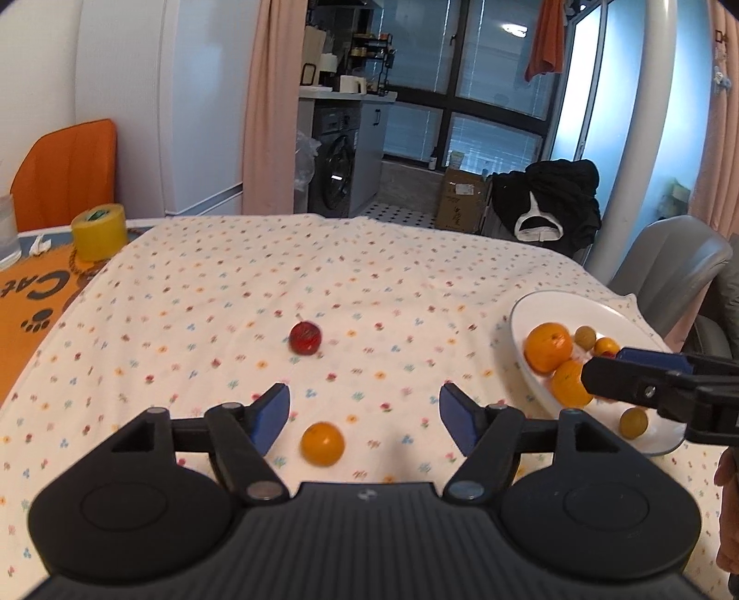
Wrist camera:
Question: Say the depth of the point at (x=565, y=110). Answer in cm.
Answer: 175.3cm

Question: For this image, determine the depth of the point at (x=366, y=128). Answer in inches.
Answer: 79.9in

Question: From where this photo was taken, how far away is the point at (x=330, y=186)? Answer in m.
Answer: 1.772m

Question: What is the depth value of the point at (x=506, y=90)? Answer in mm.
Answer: 2085mm

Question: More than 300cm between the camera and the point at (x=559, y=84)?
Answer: no

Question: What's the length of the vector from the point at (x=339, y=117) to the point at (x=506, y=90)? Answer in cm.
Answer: 148.6cm

